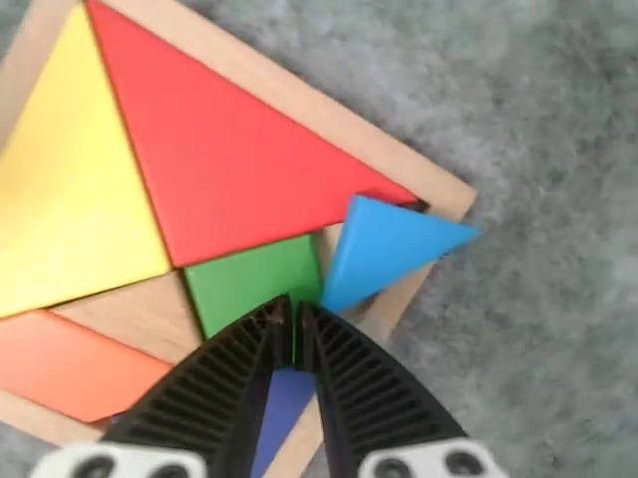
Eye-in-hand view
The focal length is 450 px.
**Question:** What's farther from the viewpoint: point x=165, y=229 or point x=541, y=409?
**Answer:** point x=541, y=409

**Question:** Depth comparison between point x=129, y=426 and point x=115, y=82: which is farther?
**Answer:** point x=115, y=82

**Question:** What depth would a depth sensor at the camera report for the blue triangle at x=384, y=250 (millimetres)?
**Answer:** 122 mm

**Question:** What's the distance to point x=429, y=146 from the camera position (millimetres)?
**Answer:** 131 mm

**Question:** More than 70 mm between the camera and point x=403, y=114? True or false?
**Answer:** true

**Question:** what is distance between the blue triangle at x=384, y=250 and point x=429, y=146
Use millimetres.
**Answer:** 34 mm

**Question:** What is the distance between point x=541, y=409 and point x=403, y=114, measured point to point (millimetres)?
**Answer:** 107 mm

